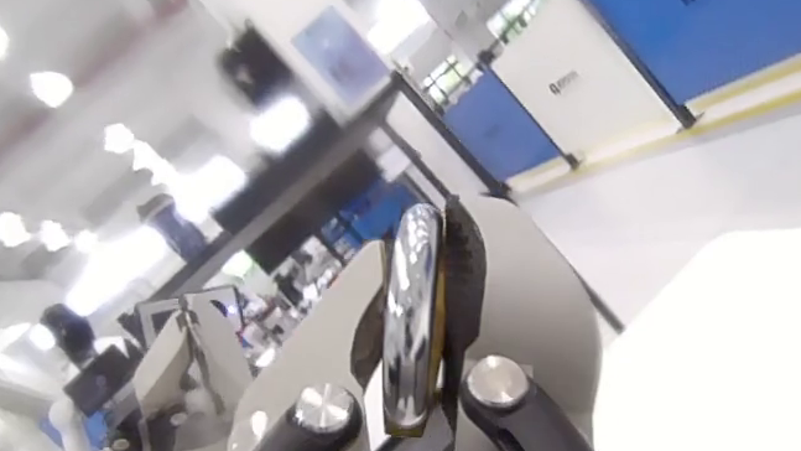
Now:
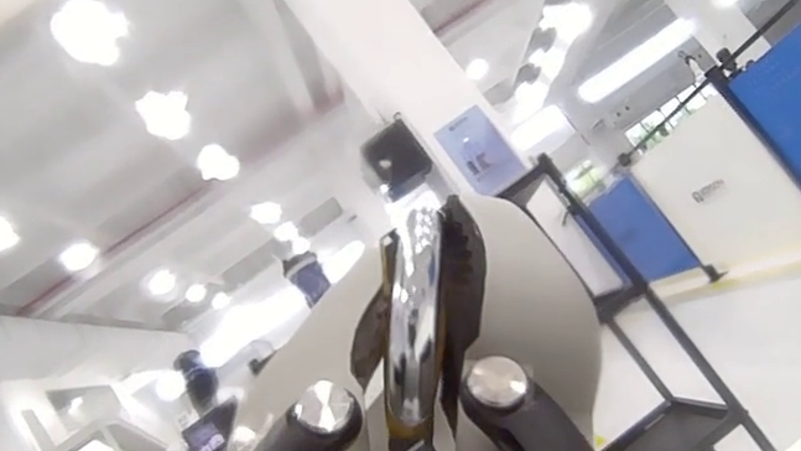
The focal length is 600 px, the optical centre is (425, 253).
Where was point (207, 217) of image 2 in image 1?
[50, 151]
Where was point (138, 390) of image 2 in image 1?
[8, 346]
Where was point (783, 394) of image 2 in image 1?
[631, 272]
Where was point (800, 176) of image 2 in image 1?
[646, 61]
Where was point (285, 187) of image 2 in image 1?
[135, 109]
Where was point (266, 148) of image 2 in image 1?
[105, 65]
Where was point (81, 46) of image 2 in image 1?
out of view
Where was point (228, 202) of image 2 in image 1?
[71, 132]
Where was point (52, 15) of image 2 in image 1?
out of view
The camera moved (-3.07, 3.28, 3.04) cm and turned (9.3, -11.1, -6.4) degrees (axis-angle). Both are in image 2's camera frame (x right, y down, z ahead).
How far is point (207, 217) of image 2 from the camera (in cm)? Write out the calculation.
In image 1: (50, 151)
Lens distortion: small
Corrected for the turn = (50, 151) rotated by (-9.3, 11.1, 6.4) degrees = (207, 224)
Disparity in y = 224 - 217 = 7 px, too small to triangulate
Depth by eye ≈ 627.7 cm
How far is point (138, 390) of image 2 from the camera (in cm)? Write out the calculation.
In image 1: (8, 346)
Lens distortion: small
Corrected for the turn = (8, 346) rotated by (-9.3, 11.1, 6.4) degrees = (140, 395)
Disparity in y = 395 - 390 = 5 px, too small to triangulate
Depth by eye ≈ 680.3 cm
